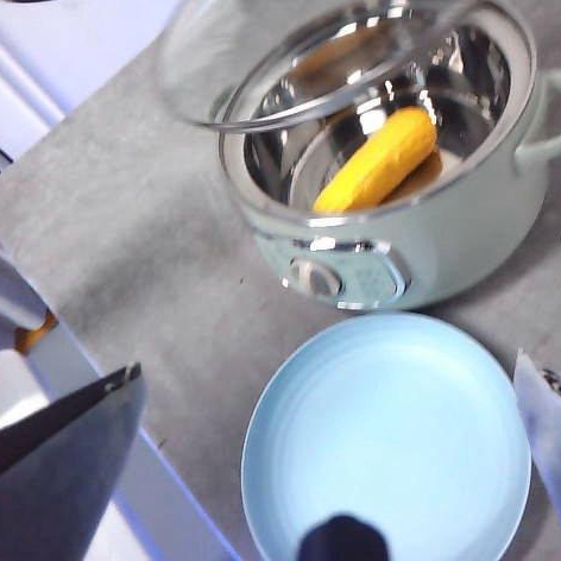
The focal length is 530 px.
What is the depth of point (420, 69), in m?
0.47
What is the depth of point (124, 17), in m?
1.33
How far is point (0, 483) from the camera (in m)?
0.08
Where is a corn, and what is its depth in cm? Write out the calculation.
Position in the image: (376, 161)
Opposite edges: (359, 151), (395, 186)
Apparent size = √((395 - 359)² + (186 - 151)²) = 50 px
Physical size ≈ 4.0 cm
Distance from the camera = focal length × physical size / apparent size = 530 × 4.0 / 50 = 42.4 cm
